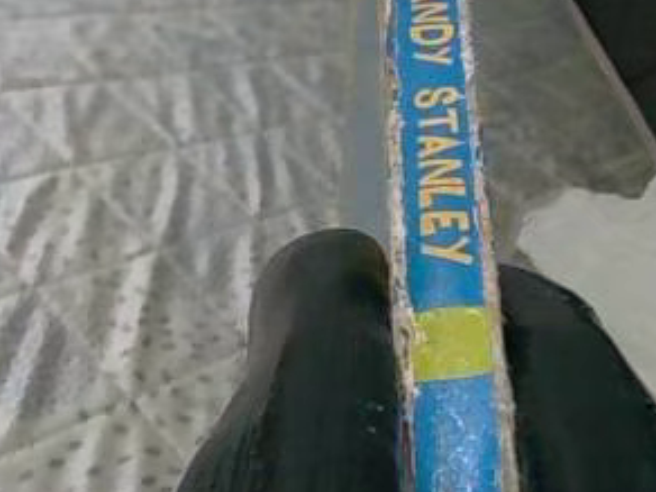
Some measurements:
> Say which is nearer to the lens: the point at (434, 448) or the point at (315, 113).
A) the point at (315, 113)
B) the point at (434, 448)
B
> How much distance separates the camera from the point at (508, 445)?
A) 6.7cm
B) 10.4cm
A
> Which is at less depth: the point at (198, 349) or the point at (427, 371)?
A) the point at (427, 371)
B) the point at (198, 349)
A
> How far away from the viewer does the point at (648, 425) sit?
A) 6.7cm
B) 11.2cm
A
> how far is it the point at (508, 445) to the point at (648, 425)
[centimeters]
1.1cm
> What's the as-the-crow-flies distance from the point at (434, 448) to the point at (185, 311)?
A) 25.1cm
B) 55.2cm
B
